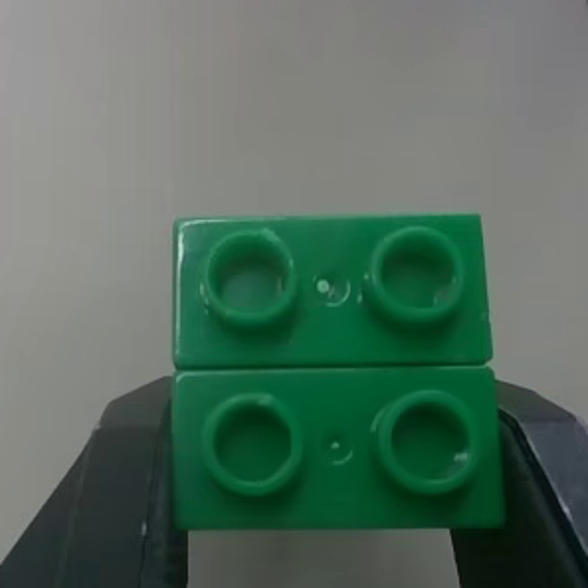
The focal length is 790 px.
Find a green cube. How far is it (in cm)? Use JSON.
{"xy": [286, 448], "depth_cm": 8.1}
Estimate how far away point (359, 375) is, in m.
0.08
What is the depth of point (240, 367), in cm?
8.3
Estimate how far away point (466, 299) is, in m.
0.08
